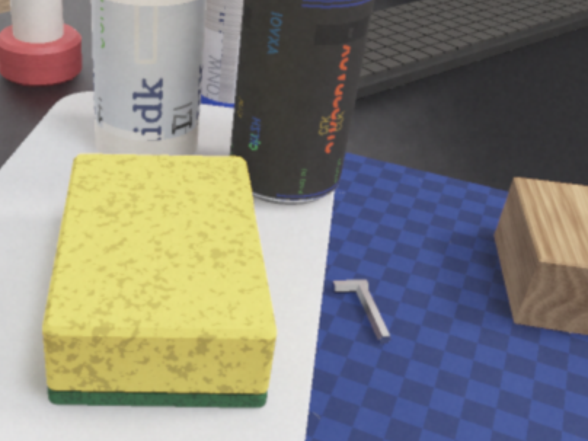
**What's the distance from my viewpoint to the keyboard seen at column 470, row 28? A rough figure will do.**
81 centimeters.

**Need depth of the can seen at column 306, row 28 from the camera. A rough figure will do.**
30 centimeters.

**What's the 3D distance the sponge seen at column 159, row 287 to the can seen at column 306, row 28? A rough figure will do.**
12 centimeters.

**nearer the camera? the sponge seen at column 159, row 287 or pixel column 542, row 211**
The sponge seen at column 159, row 287.

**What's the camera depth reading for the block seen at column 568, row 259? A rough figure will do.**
43 centimeters.

